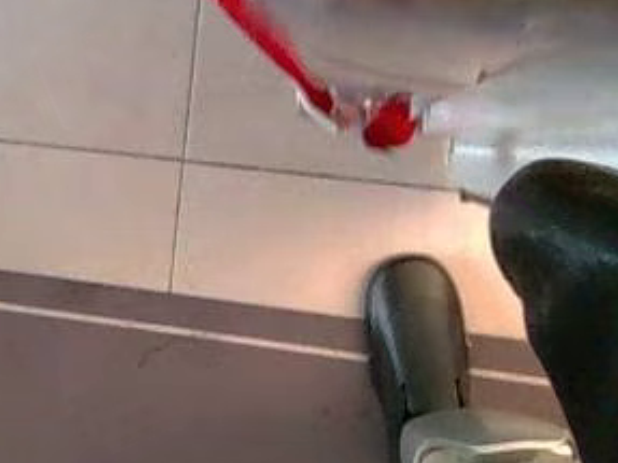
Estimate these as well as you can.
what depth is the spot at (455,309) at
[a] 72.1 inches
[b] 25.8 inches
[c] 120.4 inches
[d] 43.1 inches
b
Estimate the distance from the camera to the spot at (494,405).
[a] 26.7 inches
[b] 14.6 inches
a
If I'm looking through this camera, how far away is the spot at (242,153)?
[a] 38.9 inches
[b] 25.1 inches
b
